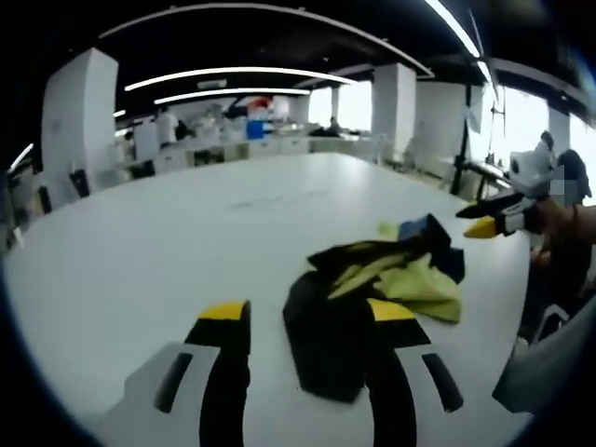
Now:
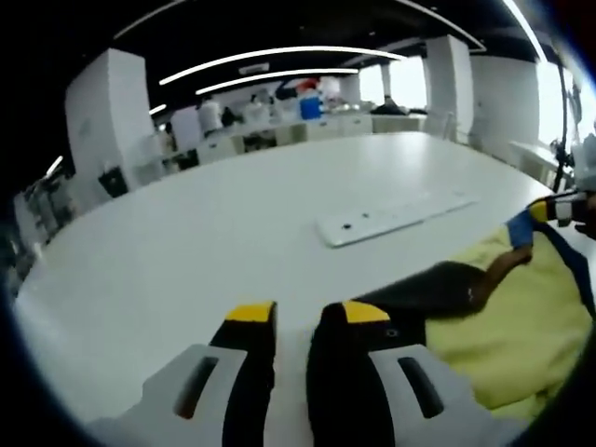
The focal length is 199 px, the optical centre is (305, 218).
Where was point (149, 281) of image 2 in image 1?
[147, 225]
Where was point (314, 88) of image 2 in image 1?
[265, 106]
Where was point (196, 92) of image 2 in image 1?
[155, 102]
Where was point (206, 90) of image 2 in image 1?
[164, 101]
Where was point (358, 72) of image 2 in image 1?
[310, 93]
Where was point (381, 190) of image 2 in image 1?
[272, 187]
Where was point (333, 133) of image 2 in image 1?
[273, 153]
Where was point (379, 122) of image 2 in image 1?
[316, 143]
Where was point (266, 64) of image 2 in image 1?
[224, 81]
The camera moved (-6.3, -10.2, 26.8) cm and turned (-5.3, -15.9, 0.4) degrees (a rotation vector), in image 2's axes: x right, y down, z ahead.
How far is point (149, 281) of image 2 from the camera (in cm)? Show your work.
Match in image 1: (147, 225)
Lens distortion: too large to triangulate
Estimated depth ≈ 18.9 cm
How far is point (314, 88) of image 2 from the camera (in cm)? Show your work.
Match in image 1: (265, 106)
Lens distortion: too large to triangulate
Estimated depth ≈ 521.4 cm
